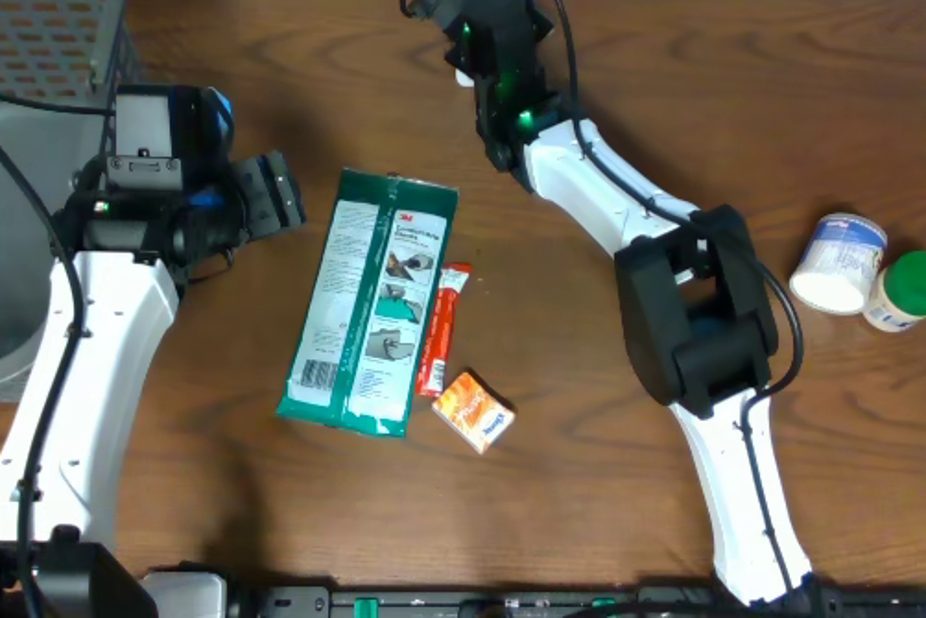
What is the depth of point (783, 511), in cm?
65.7
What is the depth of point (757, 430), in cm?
62.5
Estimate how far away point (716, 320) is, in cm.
60.0
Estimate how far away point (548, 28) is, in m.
0.85
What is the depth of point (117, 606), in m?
0.42
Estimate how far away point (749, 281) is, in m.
0.59
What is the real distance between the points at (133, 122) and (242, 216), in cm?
13.9
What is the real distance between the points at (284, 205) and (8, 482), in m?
0.35
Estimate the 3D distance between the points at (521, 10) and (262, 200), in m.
0.28
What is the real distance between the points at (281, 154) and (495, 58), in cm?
20.4
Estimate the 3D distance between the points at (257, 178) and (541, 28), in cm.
34.5
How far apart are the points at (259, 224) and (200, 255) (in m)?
0.13
